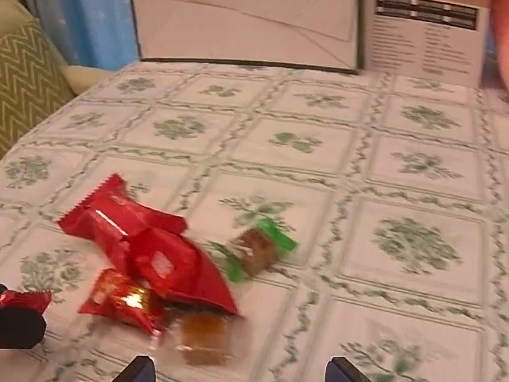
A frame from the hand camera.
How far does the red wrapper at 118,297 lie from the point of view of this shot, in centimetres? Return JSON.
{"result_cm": 21.6}
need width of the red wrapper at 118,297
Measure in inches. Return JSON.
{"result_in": 0.9}
